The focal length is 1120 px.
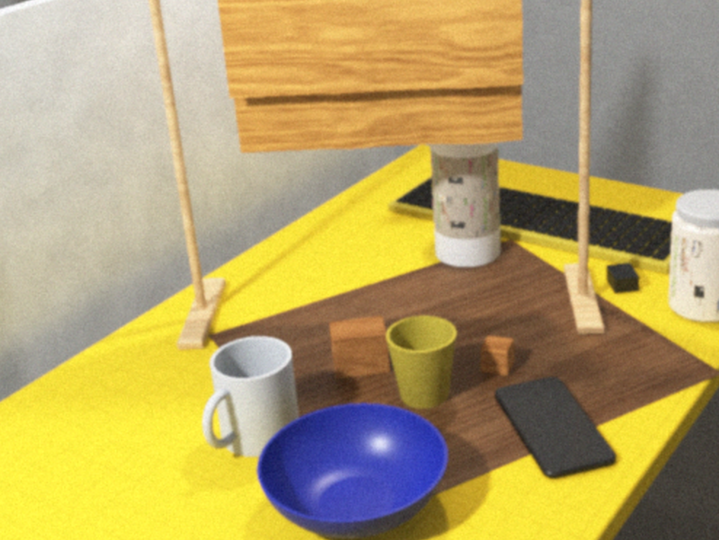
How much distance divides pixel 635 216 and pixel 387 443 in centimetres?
60.5

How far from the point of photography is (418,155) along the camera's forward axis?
6.050ft

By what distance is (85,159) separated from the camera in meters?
1.384

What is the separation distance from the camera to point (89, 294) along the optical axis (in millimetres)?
1440

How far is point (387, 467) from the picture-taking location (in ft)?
3.622

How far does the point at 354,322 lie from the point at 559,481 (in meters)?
0.312

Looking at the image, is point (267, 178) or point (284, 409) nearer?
point (284, 409)

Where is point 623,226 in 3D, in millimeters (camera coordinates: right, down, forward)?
(361, -59, 1514)

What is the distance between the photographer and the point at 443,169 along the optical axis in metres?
1.428

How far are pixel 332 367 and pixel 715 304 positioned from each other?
1.479 feet

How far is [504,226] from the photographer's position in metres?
1.549

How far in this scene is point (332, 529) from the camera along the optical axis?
97.9 centimetres

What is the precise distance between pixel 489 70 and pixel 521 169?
542mm

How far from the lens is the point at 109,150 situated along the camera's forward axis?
1413 mm

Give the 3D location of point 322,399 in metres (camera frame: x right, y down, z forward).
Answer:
(-0.040, 0.141, 1.232)
